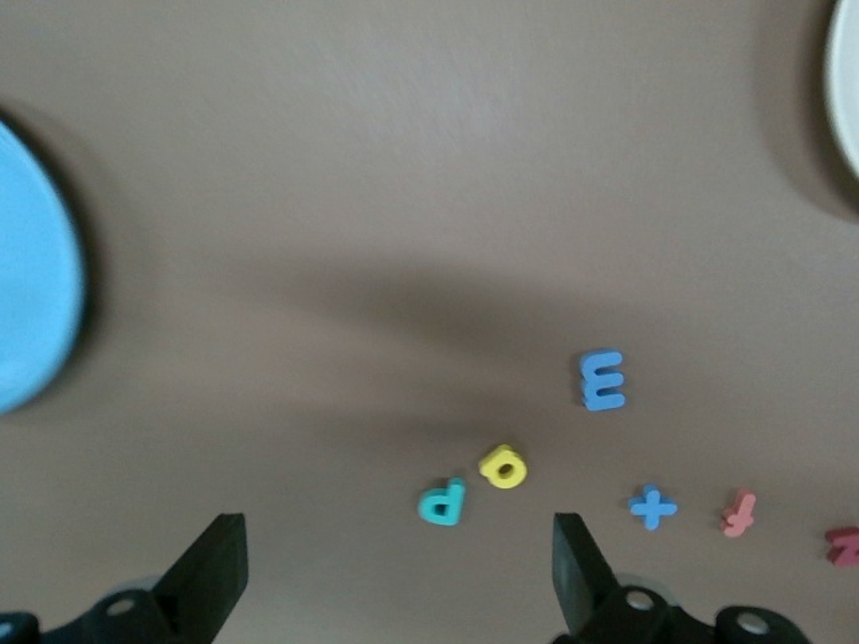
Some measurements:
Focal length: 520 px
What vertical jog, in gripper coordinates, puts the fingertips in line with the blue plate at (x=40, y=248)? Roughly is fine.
4 in up.
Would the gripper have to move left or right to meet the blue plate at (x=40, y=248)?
Left.
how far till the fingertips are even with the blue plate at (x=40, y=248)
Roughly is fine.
5 in forward.
